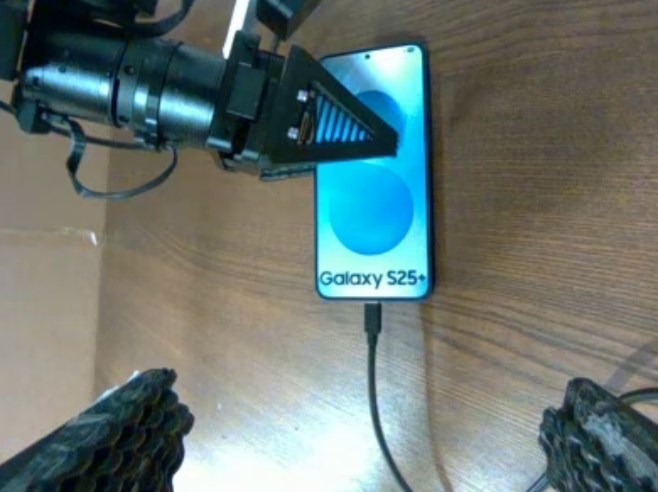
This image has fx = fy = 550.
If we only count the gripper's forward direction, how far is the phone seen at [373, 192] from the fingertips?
around 239 mm
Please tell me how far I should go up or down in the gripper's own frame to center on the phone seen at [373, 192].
down: 65 mm
